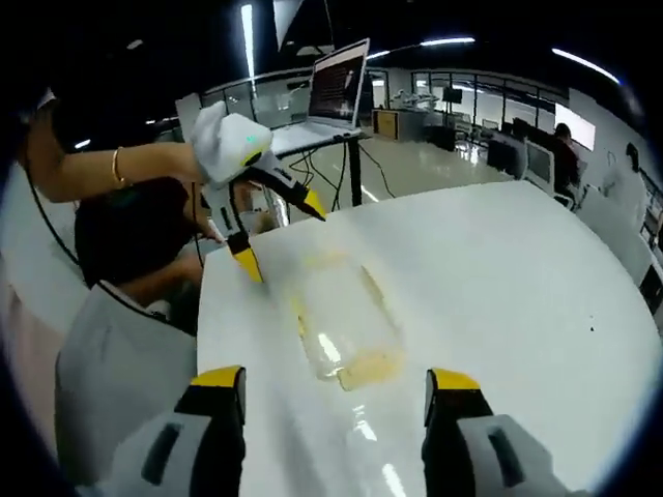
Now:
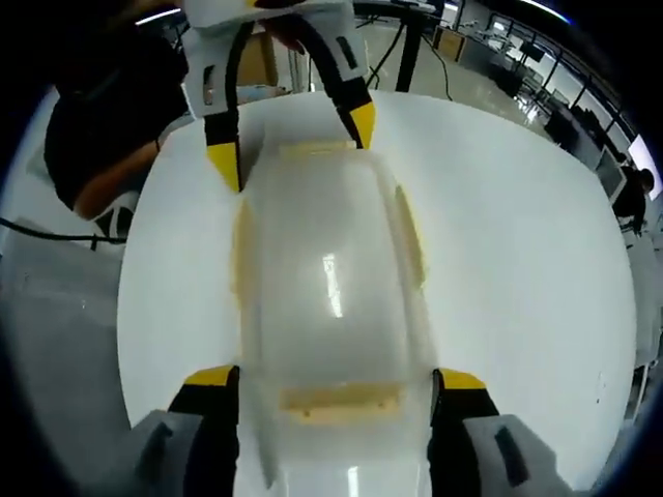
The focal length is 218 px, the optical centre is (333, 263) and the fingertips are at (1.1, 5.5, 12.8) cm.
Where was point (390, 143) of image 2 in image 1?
[353, 245]
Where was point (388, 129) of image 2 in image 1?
[351, 237]
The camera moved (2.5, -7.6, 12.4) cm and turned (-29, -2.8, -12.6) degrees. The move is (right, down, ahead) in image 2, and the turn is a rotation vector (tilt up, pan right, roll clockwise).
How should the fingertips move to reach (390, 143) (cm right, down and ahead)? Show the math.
In image 1: (353, 245)
Lens distortion: too large to triangulate
Depth by eye ≈ 17.7 cm
Right of the camera ≈ 5.3 cm
Down from the camera ≈ -11.3 cm
Offset = (right, down, depth) - fingertips = (5.3, -11.3, 17.7) - (1.1, 5.5, 12.8) = (4.2, -16.8, 4.9) cm
Would closing now pinch that exact spot? no
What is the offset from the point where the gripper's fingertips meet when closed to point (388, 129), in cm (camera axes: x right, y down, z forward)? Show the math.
In image 1: (351, 237)
Lens distortion: too large to triangulate
Depth by eye ≈ 18.5 cm
Right of the camera ≈ 5.6 cm
Down from the camera ≈ -13.6 cm
Offset = (right, down, depth) - fingertips = (5.6, -13.6, 18.5) - (1.1, 5.5, 12.8) = (4.5, -19.1, 5.7) cm
Would closing now pinch that exact spot? no
